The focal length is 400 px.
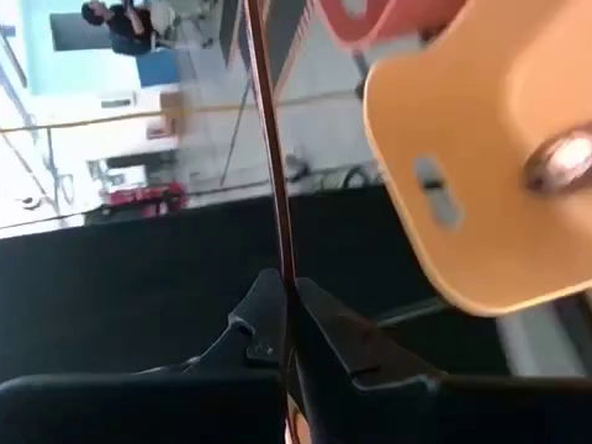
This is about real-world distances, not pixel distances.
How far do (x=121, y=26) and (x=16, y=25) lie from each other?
99.5 cm

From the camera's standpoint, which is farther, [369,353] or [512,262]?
[512,262]

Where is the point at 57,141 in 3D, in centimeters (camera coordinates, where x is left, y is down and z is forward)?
(220.1, -74.6, 349.5)

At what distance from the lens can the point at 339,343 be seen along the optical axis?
2.69 inches

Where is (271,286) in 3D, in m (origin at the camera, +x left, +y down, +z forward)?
(0.006, 0.015, 0.094)

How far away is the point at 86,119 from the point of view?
360.6 centimetres

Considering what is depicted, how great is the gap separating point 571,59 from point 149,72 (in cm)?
394.6

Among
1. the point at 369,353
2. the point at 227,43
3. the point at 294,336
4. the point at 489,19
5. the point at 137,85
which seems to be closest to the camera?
the point at 369,353

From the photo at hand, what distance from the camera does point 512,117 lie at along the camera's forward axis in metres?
0.320

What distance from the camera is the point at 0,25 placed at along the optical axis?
3.214 metres

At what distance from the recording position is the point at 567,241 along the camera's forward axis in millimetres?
290

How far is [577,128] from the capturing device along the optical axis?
0.277 m

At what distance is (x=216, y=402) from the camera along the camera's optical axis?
0.113 feet

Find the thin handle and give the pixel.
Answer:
(280, 234)

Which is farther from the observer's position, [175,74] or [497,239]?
[175,74]

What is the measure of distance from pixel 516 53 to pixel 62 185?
3.986 m

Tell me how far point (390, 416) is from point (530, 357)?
0.367 m

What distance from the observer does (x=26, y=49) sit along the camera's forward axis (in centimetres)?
331.0
